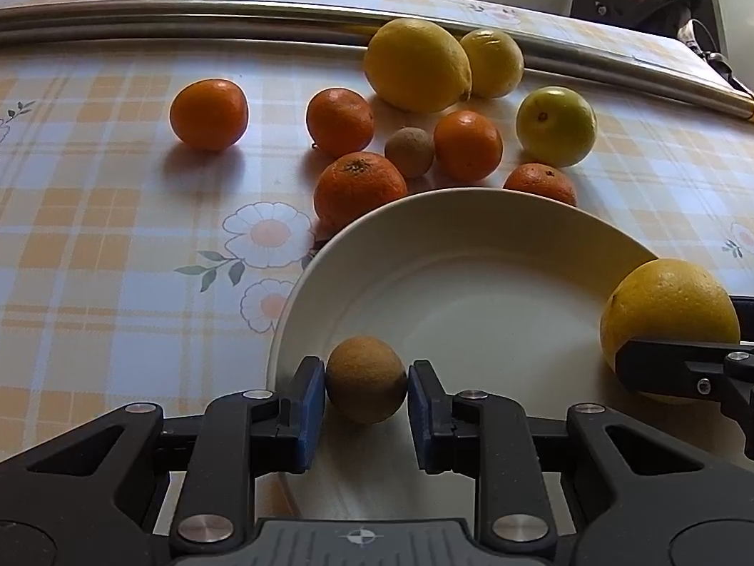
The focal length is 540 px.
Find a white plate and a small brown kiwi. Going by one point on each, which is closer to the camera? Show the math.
White plate: pixel (465, 262), depth ≈ 22.3 cm
Small brown kiwi: pixel (365, 378), depth ≈ 14.7 cm
Depths: 14.7 < 22.3
Closer: small brown kiwi
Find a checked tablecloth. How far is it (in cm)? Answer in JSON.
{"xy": [16, 226], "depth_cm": 20.1}
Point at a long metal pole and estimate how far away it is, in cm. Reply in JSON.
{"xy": [158, 23], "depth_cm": 31.3}
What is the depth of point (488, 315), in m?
0.211
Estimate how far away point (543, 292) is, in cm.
22.3
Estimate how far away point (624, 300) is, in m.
0.178
